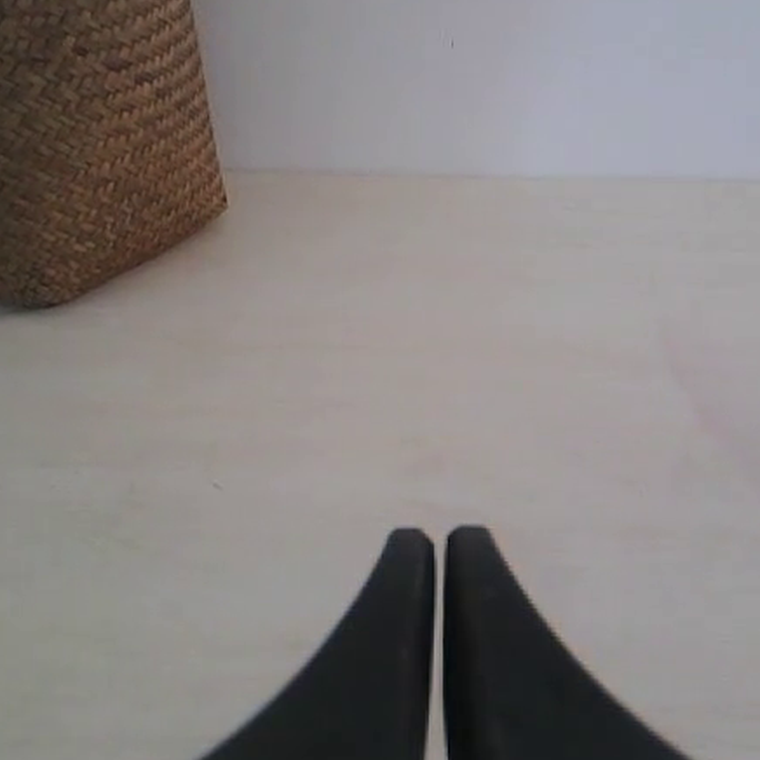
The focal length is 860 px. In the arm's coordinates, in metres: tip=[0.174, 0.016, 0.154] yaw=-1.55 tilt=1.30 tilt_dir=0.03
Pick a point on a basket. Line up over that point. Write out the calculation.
Basket: at (53, 133)
Spot straight below the gripper: below the image
Gap right in the image ≈ -0.204 m
Gap up in the image ≈ 0.348 m
Image right, in the arm's axes = (cos(yaw), sin(yaw)) = (cos(-1.55), sin(-1.55)) = (0.021, -1.000)
Image up, in the arm's axes = (-sin(yaw), cos(yaw)) = (1.000, 0.021)
Move = gap right * image right + gap up * image up = -0.204 * (0.021, -1.000) + 0.348 * (1.000, 0.021) = (0.344, 0.211) m
New position = tip + move = (0.174, 0.016) + (0.344, 0.211) = (0.518, 0.227) m
Distance to move = sqrt(0.344^2 + 0.211^2) = 0.404 m
Lined up already (within 0.02 m)? 0.404 >= 0.02, so no
